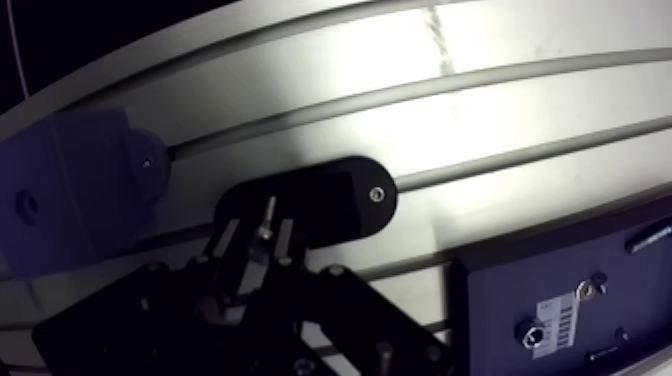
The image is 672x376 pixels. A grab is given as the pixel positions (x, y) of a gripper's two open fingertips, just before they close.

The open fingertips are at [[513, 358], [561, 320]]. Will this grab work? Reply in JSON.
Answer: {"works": false, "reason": "slips"}

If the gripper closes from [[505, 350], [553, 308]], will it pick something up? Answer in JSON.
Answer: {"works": true}

